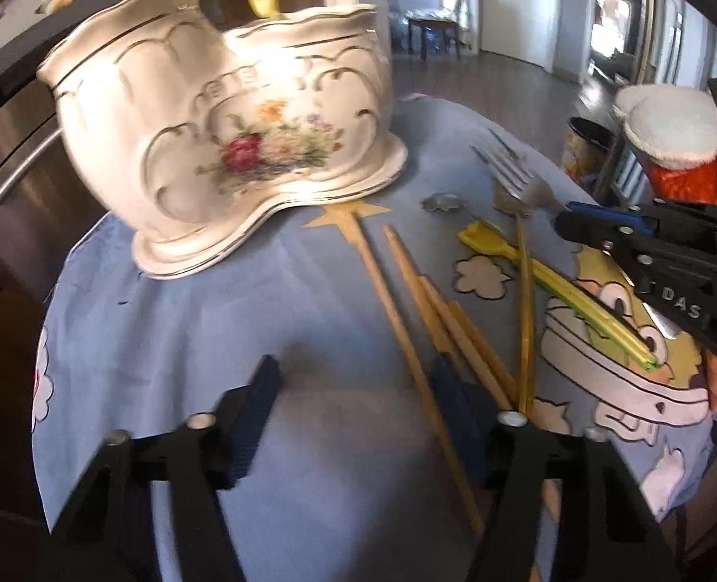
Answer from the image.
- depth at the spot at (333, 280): 15.4 centimeters
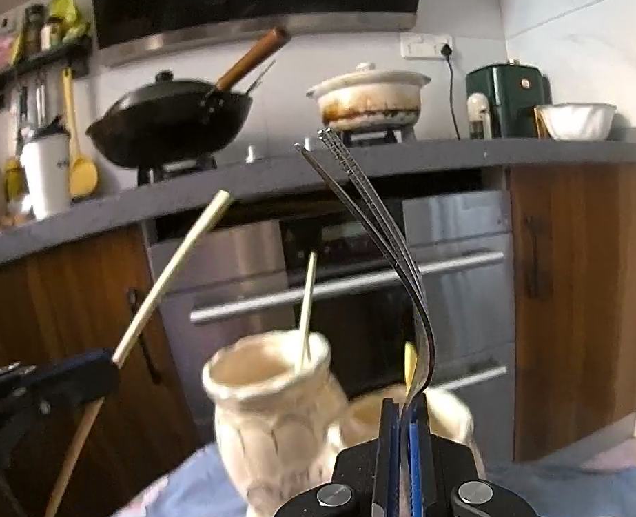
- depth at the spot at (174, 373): 62.7 centimeters
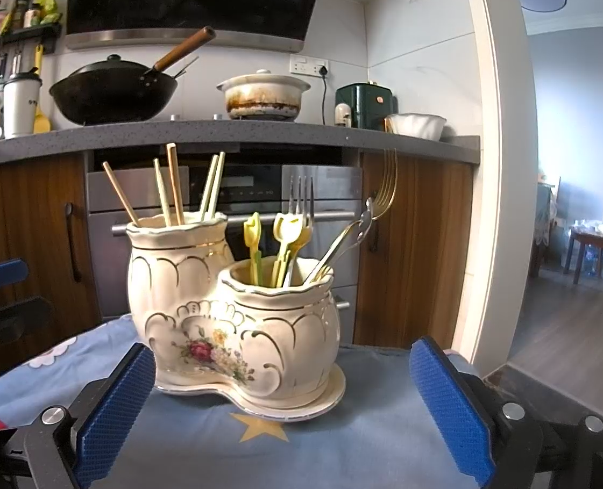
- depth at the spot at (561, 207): 252.0 centimeters
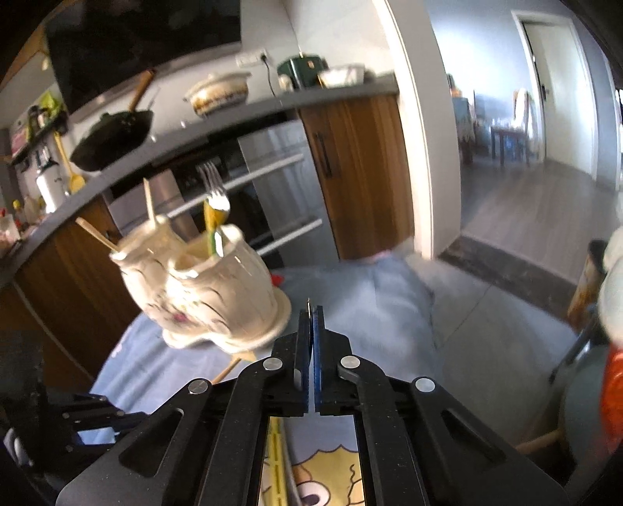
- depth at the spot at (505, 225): 108.2 centimeters
